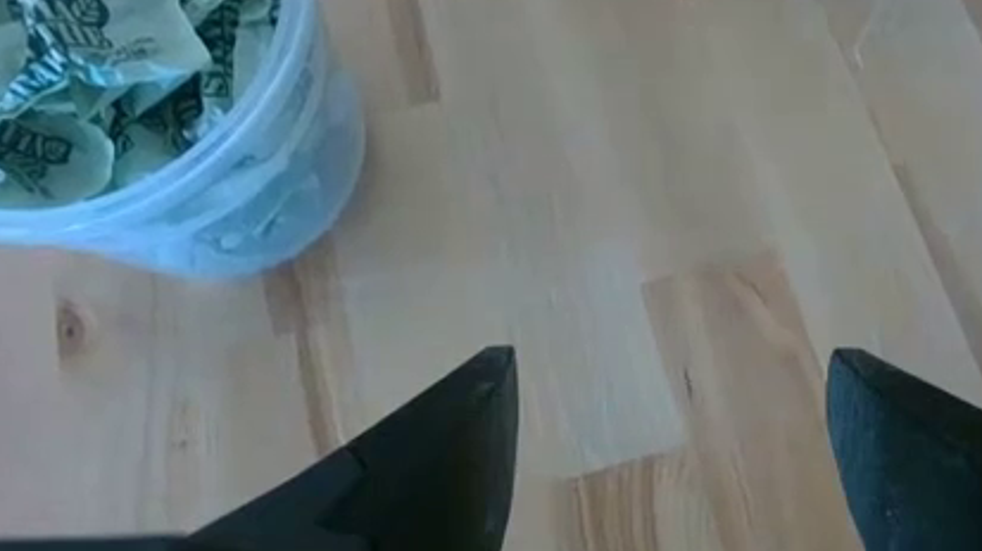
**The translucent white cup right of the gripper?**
nope

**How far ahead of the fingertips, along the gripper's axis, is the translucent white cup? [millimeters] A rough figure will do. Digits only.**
79

